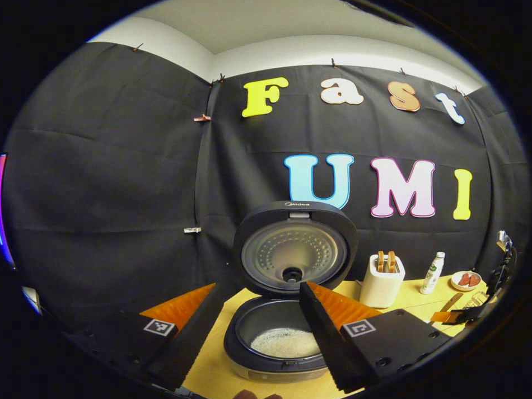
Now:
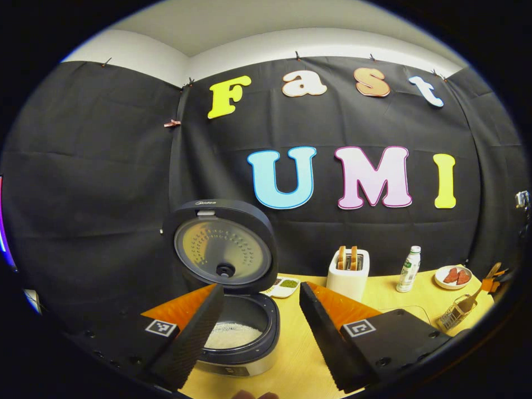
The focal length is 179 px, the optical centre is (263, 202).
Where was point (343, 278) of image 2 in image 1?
[382, 281]
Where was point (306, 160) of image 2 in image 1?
[343, 168]
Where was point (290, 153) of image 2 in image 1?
[329, 159]
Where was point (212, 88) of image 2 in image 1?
[246, 86]
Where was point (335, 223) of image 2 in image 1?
[367, 230]
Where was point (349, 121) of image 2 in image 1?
[384, 133]
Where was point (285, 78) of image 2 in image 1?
[322, 84]
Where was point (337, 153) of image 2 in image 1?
[373, 162]
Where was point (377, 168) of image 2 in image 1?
[407, 180]
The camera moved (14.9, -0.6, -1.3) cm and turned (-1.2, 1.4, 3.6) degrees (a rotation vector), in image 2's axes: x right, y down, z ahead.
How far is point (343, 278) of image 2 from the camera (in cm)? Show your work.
Match in image 1: (382, 281)
Lens distortion: too large to triangulate
Estimated depth ≈ 44.3 cm
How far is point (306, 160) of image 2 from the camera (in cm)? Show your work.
Match in image 1: (343, 168)
Lens distortion: too large to triangulate
Estimated depth ≈ 77.8 cm
